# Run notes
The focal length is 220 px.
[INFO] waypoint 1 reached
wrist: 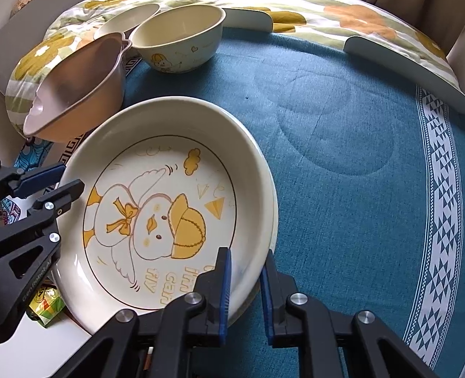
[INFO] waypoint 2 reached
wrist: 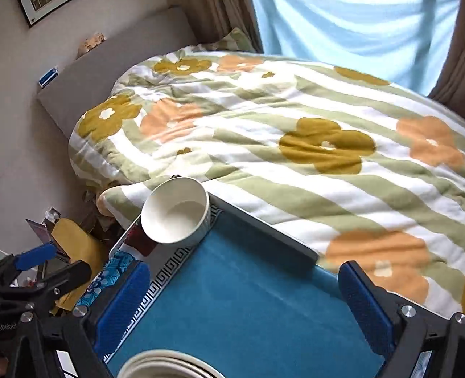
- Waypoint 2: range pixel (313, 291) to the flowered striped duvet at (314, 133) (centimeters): 51.6
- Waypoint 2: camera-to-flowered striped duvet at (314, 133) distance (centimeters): 64.1
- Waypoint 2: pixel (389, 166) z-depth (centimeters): 51.5
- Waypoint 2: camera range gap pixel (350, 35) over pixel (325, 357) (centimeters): 66.0
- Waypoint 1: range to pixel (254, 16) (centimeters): 23.8
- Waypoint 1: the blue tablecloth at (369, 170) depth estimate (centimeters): 17.3
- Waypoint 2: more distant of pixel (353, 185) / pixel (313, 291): pixel (353, 185)
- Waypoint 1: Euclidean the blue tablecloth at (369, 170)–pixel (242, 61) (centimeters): 18.7
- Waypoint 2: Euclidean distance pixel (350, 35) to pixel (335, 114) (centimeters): 67.3
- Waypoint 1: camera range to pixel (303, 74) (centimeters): 22.0
